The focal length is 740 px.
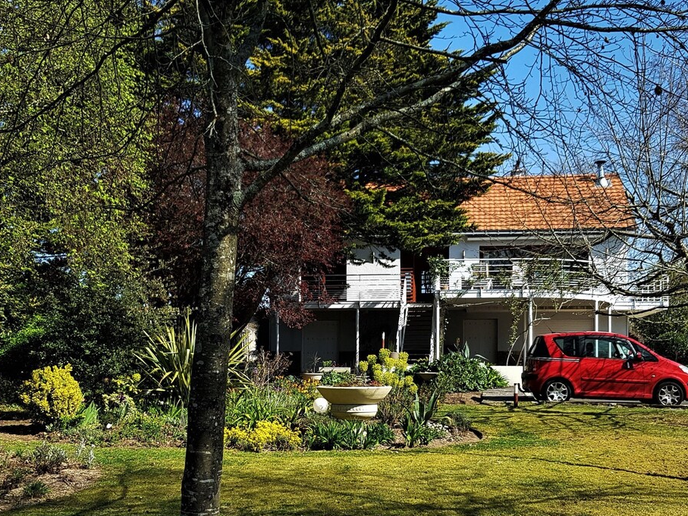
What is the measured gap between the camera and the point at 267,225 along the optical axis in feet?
62.7

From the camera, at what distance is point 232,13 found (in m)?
4.33

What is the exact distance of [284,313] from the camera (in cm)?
2236

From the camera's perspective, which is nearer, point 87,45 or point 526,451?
point 87,45

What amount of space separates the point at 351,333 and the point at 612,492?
26.0m

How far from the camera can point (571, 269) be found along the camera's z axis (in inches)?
663

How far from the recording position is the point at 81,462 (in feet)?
29.7

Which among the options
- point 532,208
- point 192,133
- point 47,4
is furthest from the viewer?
point 532,208

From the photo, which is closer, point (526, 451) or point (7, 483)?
point (7, 483)

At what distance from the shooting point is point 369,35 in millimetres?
5454

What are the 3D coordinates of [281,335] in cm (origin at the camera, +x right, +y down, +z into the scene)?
(-282, 353, 3366)

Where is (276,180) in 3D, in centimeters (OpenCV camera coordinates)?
(-165, -190, 1814)

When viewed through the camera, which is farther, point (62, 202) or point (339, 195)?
point (339, 195)

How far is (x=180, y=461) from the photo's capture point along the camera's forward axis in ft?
31.5

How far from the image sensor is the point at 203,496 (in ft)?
13.2

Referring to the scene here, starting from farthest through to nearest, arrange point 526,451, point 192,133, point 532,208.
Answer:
1. point 532,208
2. point 526,451
3. point 192,133

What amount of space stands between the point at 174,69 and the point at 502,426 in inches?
394

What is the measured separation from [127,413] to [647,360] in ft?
40.6

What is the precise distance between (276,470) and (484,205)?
24.4 m

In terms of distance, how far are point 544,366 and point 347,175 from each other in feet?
34.7

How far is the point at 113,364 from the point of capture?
12.8m

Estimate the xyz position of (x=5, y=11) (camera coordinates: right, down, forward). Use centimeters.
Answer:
(-267, -195, 590)

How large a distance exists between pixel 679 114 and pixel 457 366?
44.4 feet
